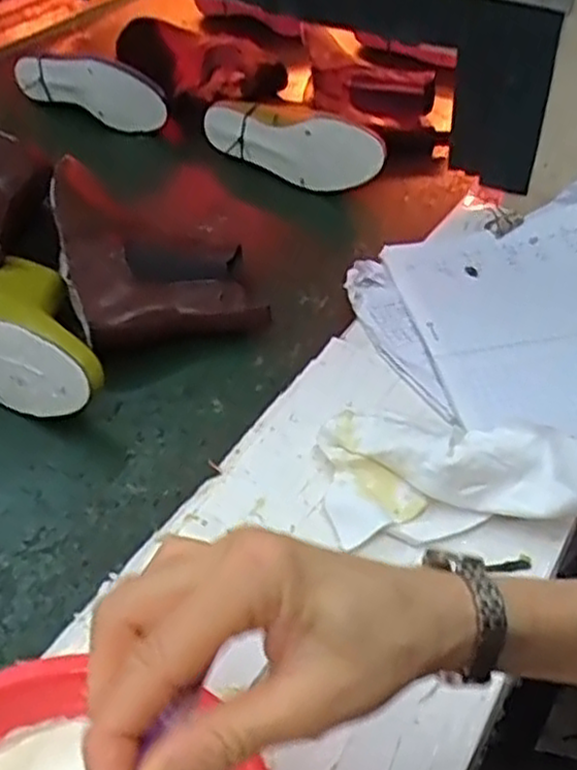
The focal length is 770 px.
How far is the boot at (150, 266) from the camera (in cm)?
73.0
